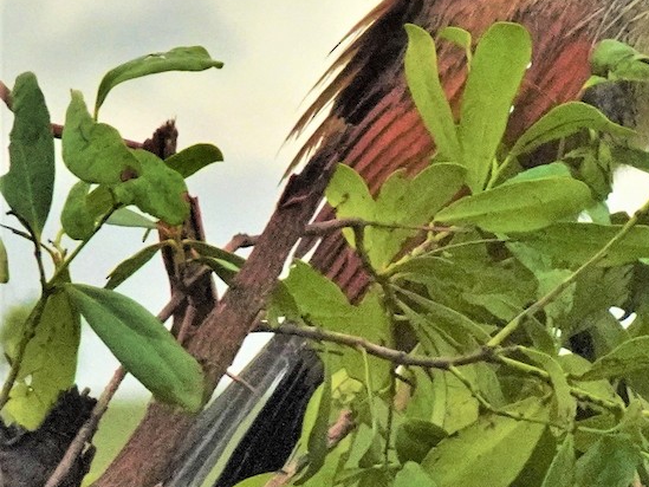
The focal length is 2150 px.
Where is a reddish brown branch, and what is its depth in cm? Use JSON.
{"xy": [173, 424], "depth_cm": 81.6}
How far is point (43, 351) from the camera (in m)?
0.817
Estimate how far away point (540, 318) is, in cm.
84.8
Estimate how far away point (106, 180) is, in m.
0.782
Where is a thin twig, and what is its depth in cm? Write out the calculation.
Pixel: (377, 346)
Edge pixels: (255, 328), (497, 356)
Apparent span = sqrt((497 - 255)^2 + (356 - 328)^2) = 244 px
Real span ≈ 8.9 cm
Depth = focal length * real span / apparent span = 2150 * 8.9 / 244 = 78.4 cm
